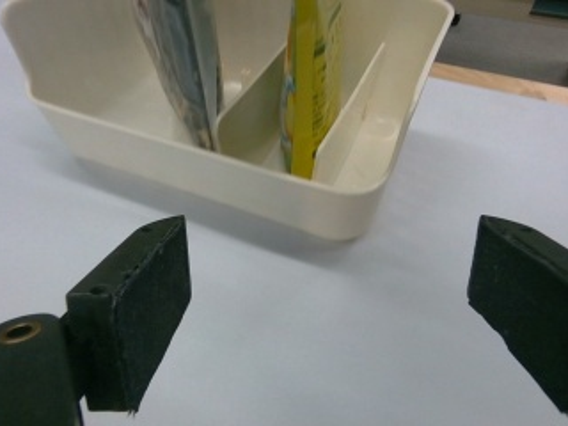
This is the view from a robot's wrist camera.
Q1. Find the depth of the tray seen at (215, 190). Round it.
A1. Approx. 22 cm.

Q2. How far is it from the point at (490, 268) over to the tray seen at (215, 190)? Round it.
A2. Approx. 16 cm.

Q3. How far away from the viewer does the point at (460, 77) sit? Round it.
A3. Approx. 38 cm.

Q4. Tell me how far it is between the point at (460, 77) and the point at (560, 73). Round it.
A4. Approx. 154 cm.

Q5. Need depth of the point at (240, 288) from the camera. Round it.
A5. Approx. 20 cm.

Q6. Camera-to-point at (536, 89) range? Round it.
A6. Approx. 37 cm.

Q7. How far into the scene is the point at (82, 261), counting from the camera? Round it.
A7. Approx. 21 cm.

